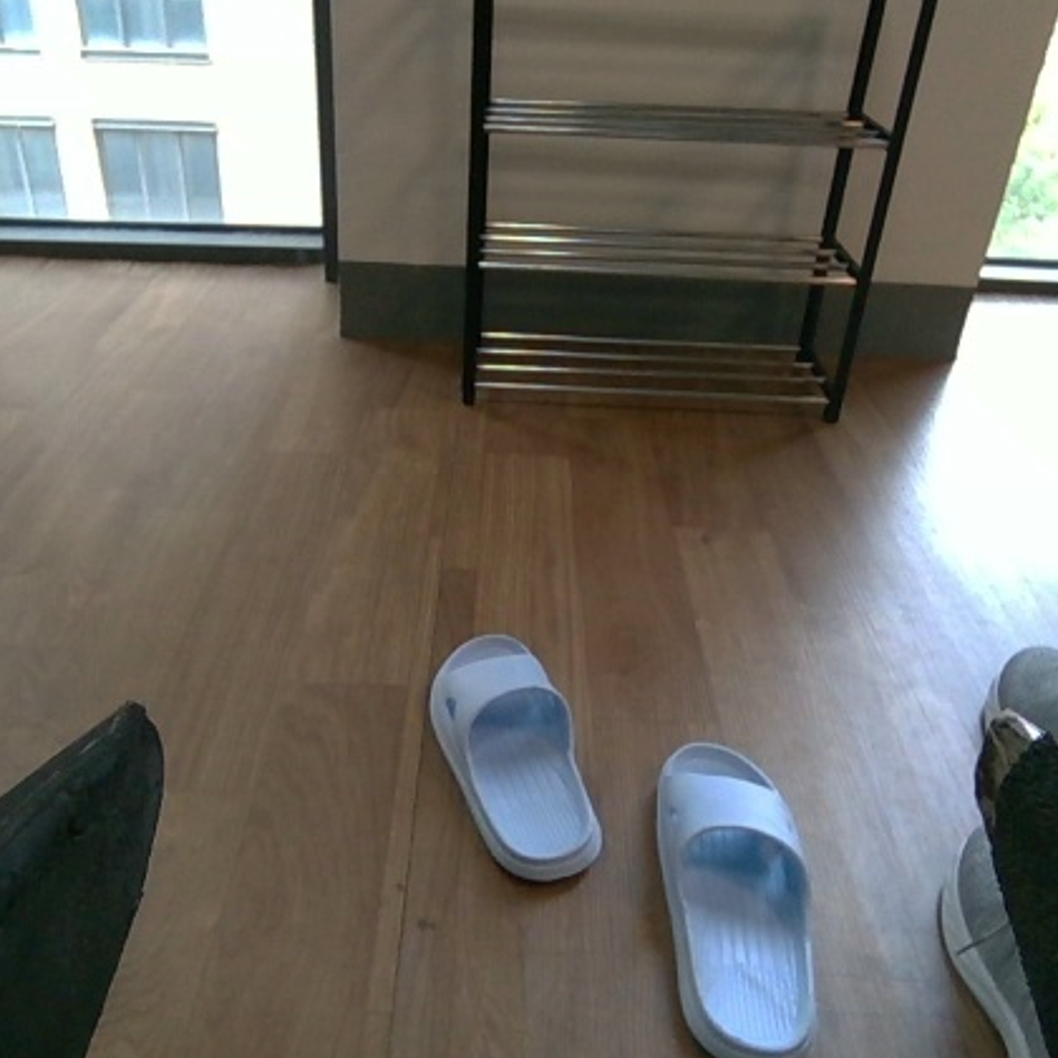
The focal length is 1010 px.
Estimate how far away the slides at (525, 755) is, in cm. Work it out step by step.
Physical size ≈ 10.0 cm
Edges: (458, 787), (572, 733)
Apparent size = √((572 - 458)² + (787 - 733)²) = 126 px
Depth = focal length × physical size / apparent size = 1010 × 10.0 / 126 = 80.2 cm
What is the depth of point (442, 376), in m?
1.409
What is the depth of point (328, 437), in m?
1.242
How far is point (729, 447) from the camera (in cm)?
124.8
